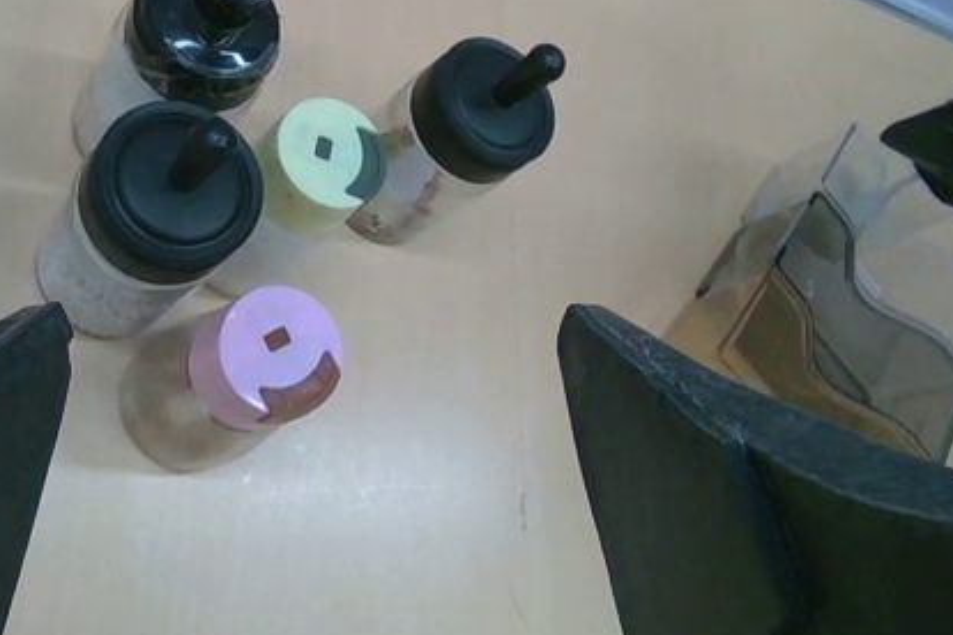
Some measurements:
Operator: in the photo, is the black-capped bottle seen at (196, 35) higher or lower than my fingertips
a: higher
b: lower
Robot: a
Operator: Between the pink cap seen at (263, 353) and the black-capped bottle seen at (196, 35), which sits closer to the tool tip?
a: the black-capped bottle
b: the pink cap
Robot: b
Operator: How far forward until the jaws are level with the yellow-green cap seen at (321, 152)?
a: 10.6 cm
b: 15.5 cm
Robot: b
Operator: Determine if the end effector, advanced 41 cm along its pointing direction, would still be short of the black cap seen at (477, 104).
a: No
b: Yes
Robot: a
